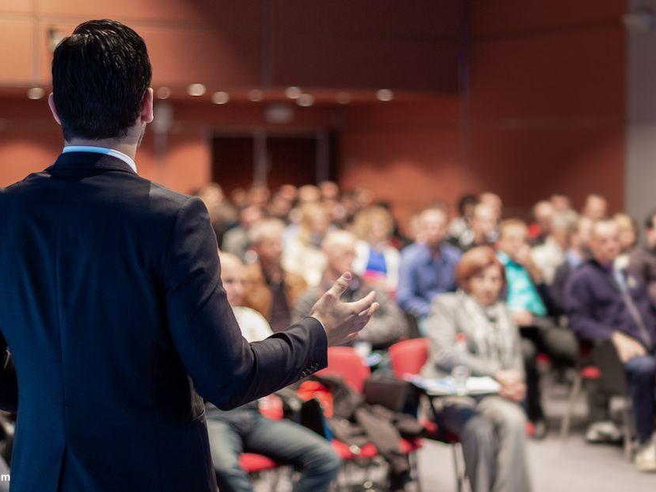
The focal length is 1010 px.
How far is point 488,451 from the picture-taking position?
504cm

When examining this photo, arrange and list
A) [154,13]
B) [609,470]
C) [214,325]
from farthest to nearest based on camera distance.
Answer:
[154,13] > [609,470] > [214,325]

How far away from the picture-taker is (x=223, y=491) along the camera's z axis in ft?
14.0

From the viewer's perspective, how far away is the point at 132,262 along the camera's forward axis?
156cm

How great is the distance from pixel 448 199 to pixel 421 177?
71 centimetres

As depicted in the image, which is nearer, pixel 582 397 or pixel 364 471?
pixel 364 471

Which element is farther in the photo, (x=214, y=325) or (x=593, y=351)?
(x=593, y=351)

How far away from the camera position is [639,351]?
6549 millimetres

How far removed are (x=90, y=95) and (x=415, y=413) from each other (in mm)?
3881

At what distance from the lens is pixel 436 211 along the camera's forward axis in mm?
7887

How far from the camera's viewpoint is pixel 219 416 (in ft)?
14.7

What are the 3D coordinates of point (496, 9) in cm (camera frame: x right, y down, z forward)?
(226, -317, 1349)

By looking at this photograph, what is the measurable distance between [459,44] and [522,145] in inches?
65.0

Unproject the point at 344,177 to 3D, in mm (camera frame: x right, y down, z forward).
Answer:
(280, -1167, 17111)

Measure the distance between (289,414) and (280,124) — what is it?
12.1 meters

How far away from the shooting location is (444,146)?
48.8ft

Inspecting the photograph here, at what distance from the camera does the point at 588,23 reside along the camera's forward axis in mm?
12298

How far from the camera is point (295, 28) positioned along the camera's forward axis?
40.5ft

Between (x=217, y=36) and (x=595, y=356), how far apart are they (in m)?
6.87

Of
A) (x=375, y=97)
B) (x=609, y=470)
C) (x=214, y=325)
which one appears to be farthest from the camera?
(x=375, y=97)

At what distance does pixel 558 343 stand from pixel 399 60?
253 inches

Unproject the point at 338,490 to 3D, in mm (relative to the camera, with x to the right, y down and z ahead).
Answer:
(52, 1256, 5172)

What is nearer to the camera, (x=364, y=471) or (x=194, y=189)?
(x=364, y=471)
